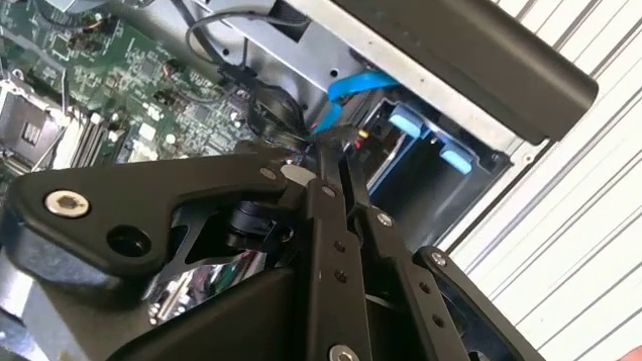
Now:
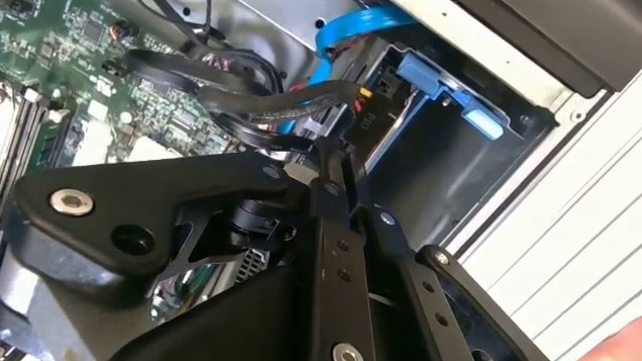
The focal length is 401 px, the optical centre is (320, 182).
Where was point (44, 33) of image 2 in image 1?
[109, 68]
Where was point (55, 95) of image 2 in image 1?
[113, 118]
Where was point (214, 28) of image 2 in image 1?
[248, 67]
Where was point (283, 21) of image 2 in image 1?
[304, 68]
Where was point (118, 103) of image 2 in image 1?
[165, 126]
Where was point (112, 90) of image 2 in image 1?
[160, 115]
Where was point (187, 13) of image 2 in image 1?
[226, 53]
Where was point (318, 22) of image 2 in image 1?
[333, 72]
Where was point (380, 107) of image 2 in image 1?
[374, 145]
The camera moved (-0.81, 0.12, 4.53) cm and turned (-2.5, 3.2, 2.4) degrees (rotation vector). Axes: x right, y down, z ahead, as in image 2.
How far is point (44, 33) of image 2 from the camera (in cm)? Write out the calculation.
In image 1: (109, 68)
Lens distortion: small
With the camera's turn undone = (109, 68) rotated by (2.5, -3.2, -2.4) degrees = (71, 55)
Disparity in x = 71 − 44 = 27 px
Pixels from centre = 71 − 320 = -249 px
Depth = (focal length × move right − pixels from centre × move ahead) / disparity = (401 × (-0.81) − (-249) × 4.53) / 27 = (-324.81 − (-1127.97)) / 27 = 803.16 / 27 = 29.7 cm
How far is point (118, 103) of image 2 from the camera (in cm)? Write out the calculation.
In image 1: (165, 126)
Lens distortion: small
With the camera's turn undone = (165, 126) rotated by (2.5, -3.2, -2.4) degrees = (135, 114)
Disparity in x = 135 − 118 = 17 px
Pixels from centre = 135 − 320 = -185 px
Depth = (focal length × move right − pixels from centre × move ahead) / disparity = (401 × (-0.81) − (-185) × 4.53) / 17 = (-324.81 − (-838.05)) / 17 = 513.24 / 17 = 30.2 cm
